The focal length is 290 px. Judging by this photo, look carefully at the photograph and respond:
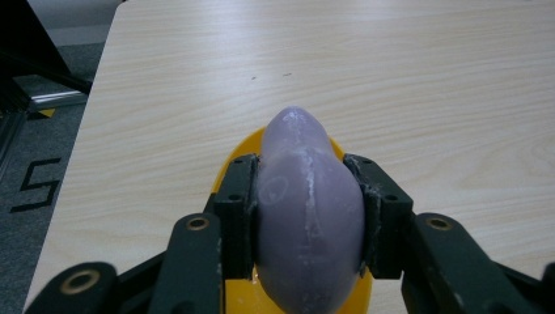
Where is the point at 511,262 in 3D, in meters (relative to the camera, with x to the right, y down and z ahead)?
(0.144, 0.065, 0.174)

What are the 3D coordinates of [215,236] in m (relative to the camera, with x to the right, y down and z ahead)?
(-0.014, 0.018, 0.065)

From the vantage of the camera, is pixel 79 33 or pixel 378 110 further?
pixel 79 33

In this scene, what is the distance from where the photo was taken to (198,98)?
0.860 feet

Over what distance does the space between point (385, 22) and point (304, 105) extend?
0.614 feet

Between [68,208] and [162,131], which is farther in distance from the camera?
[162,131]

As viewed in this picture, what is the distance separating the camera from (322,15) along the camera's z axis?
1.188ft

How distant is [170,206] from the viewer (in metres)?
0.195

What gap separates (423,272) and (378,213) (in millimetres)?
18

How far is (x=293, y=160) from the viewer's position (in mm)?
79

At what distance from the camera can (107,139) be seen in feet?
0.759

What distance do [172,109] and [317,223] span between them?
220 mm

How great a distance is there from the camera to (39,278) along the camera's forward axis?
167 millimetres

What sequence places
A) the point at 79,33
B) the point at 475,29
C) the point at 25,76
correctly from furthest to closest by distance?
the point at 79,33, the point at 25,76, the point at 475,29

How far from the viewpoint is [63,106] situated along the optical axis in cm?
111.6

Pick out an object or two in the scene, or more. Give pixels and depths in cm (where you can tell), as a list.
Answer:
- rounded lilac bar (308, 211): 7.0 cm
- yellow dish (245, 301)

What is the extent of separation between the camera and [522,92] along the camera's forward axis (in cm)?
27.3

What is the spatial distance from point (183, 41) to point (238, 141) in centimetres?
16.8
